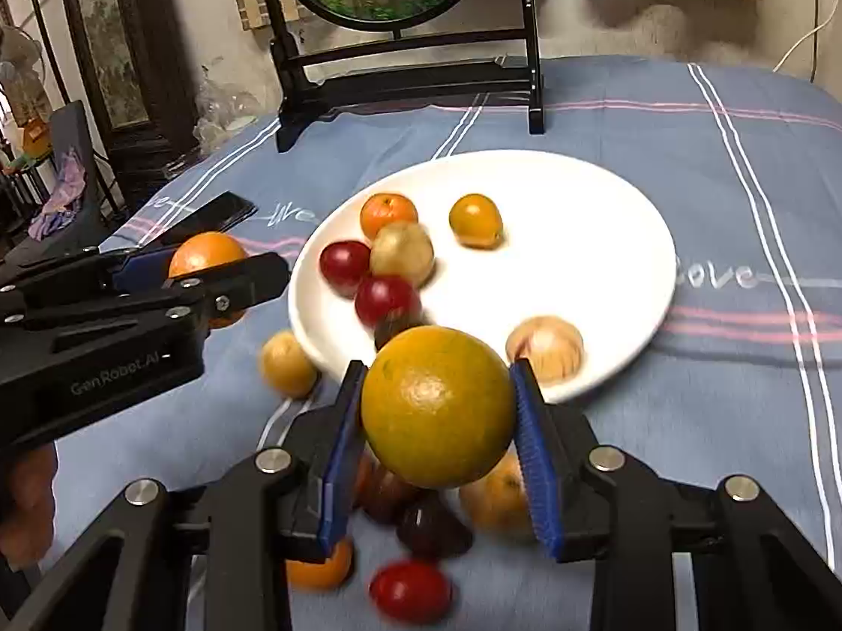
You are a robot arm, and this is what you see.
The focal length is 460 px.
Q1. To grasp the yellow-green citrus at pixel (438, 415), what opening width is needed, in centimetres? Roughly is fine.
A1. approximately 3 cm

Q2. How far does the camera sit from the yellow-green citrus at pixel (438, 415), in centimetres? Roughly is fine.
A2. approximately 9 cm

